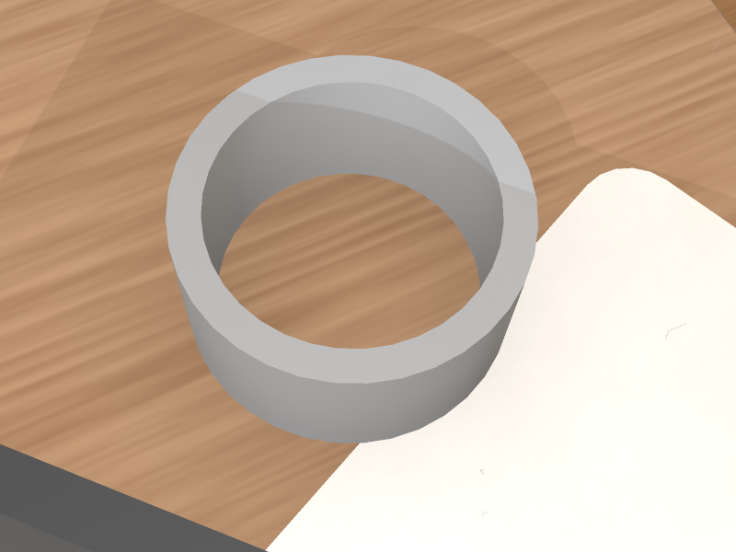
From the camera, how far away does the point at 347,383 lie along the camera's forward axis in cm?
26.5

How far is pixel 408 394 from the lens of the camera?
27.8 centimetres

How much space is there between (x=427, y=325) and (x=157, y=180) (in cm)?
9.3

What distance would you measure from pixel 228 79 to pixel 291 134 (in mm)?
52

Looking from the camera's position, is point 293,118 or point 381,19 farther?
point 381,19

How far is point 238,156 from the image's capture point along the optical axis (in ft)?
1.001

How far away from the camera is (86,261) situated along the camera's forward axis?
32.9 cm

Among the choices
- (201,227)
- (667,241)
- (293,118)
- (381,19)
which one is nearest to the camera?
(201,227)

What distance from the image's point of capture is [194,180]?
0.286 metres

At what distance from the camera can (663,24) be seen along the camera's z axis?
0.372m

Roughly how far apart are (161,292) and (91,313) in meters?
0.020

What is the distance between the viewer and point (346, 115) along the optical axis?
315 mm

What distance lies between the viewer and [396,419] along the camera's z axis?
0.294 metres

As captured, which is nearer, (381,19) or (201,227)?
(201,227)

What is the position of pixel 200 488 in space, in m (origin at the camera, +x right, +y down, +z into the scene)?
(-0.045, 0.057, 0.302)

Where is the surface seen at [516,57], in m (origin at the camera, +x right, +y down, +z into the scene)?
(0.048, -0.070, 0.365)

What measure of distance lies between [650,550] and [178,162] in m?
0.160

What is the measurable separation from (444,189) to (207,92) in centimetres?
8.4

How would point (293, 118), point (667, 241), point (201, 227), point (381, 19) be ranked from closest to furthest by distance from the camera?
point (201, 227)
point (293, 118)
point (667, 241)
point (381, 19)

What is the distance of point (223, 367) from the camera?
0.963 feet

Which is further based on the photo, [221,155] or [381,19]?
[381,19]

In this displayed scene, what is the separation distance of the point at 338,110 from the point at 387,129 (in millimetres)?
16

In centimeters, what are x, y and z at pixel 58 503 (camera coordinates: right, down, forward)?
(-3.5, 2.6, 12.8)
